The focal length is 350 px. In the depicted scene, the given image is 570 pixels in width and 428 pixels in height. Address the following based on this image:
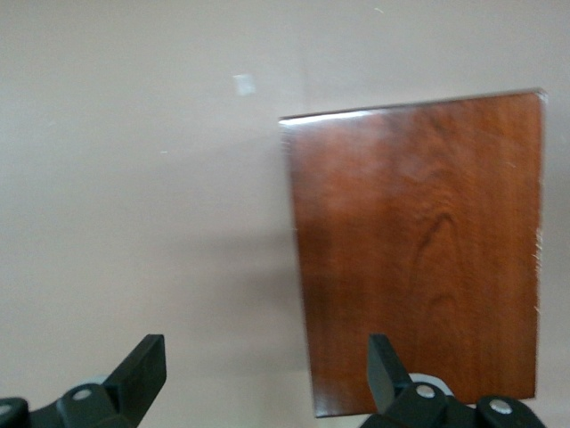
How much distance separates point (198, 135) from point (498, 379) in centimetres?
52.0

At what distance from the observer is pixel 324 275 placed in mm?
369

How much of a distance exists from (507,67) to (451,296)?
1.254ft

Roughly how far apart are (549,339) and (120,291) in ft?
2.477

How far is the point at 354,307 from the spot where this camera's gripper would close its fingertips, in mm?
230

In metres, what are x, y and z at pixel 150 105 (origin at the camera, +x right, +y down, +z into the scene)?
(-0.215, -0.175, 0.537)

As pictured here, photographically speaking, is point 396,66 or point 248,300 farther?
point 248,300

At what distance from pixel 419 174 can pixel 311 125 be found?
12.0 cm

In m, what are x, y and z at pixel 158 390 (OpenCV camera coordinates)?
(-0.054, 0.072, 0.142)

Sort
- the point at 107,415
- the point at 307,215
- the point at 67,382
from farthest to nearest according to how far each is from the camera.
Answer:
the point at 67,382, the point at 307,215, the point at 107,415

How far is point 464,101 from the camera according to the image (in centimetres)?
33.6

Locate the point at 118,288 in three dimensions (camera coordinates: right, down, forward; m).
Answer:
(-0.293, 0.122, 0.593)

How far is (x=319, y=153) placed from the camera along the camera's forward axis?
0.345 meters

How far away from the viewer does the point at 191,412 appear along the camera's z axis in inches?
25.04

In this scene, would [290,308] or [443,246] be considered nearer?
[443,246]

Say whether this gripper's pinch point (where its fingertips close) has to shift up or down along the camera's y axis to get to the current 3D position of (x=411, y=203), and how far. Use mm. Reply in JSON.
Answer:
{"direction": "up", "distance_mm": 77}

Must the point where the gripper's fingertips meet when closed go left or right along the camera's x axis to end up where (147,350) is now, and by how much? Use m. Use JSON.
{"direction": "left", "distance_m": 0.045}

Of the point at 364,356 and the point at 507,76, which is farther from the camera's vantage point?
the point at 507,76

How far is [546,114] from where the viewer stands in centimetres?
53.4

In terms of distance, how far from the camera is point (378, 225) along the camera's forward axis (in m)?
0.358

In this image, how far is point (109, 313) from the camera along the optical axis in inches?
23.67

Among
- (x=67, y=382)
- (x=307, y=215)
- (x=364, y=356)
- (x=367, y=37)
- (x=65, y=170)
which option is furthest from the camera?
(x=67, y=382)

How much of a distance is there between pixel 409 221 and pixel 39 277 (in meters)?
0.611

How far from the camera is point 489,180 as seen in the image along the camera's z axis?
13.73 inches

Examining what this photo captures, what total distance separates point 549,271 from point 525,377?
268 millimetres

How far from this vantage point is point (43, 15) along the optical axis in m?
0.515

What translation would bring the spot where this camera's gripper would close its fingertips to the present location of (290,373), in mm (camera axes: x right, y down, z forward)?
(16, 217, 455)
